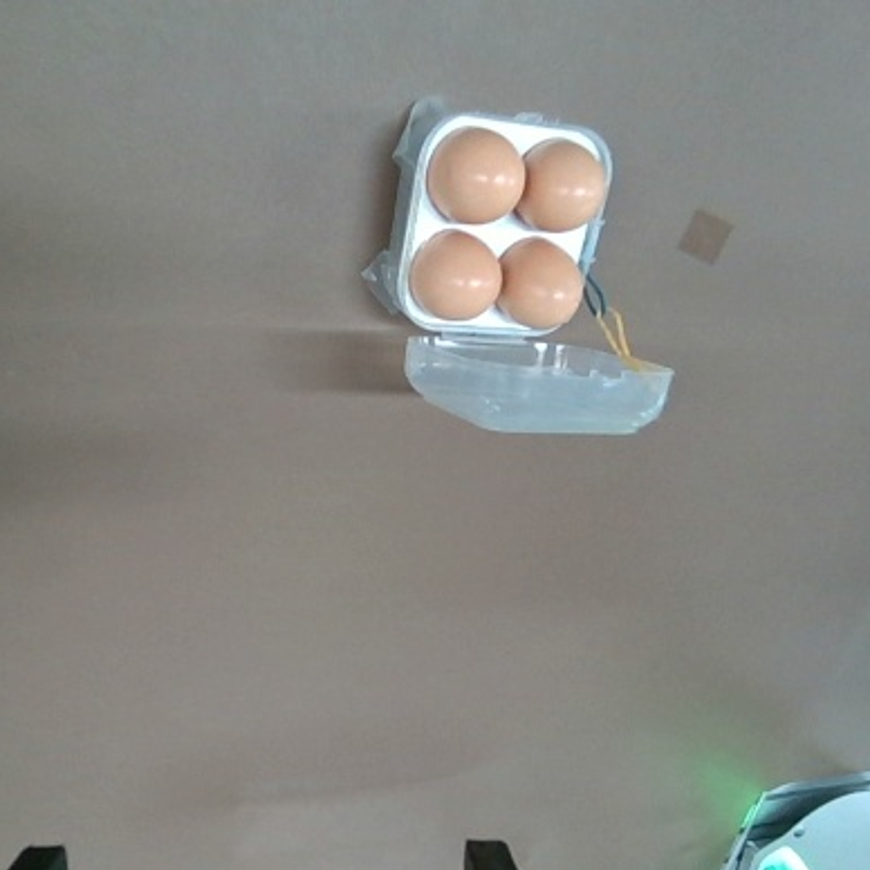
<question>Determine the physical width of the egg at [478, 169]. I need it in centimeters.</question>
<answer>4.3</answer>
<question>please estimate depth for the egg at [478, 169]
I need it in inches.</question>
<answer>15.1</answer>
